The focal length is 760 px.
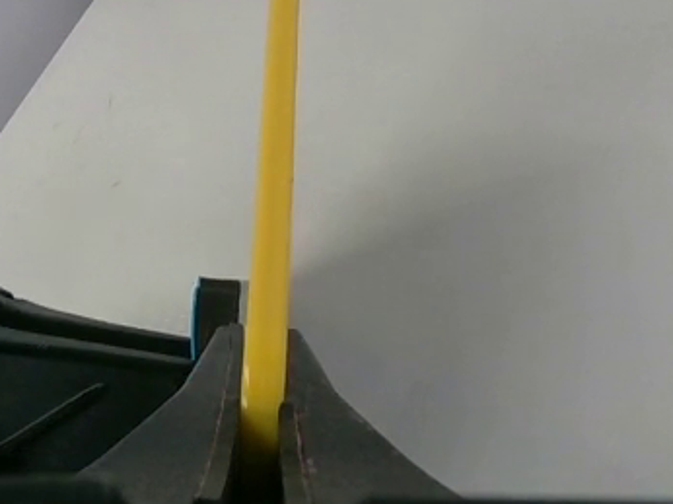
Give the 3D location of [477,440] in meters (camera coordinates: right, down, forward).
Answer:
(0.062, 0.084, 0.345)

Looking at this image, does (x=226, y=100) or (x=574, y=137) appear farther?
(x=226, y=100)

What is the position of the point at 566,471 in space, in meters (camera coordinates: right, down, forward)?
(0.094, 0.090, 0.319)

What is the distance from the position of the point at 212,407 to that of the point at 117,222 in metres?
0.502

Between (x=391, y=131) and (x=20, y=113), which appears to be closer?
(x=391, y=131)

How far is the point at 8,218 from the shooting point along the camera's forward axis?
0.672 metres

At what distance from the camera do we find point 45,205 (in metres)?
0.648

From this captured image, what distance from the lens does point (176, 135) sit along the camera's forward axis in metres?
0.597

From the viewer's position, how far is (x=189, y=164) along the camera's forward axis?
0.567 meters

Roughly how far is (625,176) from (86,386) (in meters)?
0.277

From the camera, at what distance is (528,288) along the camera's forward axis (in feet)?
1.219

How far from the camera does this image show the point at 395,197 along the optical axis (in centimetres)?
44.5

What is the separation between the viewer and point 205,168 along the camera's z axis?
0.555m

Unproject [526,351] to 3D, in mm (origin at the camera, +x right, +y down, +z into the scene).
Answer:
(86, 45, 356)

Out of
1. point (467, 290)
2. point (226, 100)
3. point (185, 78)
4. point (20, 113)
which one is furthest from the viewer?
point (20, 113)

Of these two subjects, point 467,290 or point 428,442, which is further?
point 467,290

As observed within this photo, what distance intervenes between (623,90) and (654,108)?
0.070ft

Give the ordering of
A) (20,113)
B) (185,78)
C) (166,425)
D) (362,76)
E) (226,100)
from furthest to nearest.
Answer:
(20,113) > (185,78) > (226,100) > (362,76) > (166,425)

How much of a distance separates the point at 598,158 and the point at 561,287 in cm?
7.3

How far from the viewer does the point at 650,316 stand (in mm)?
336

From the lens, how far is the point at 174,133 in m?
0.601

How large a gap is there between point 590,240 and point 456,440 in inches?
4.47

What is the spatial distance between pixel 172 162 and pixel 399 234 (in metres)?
0.230
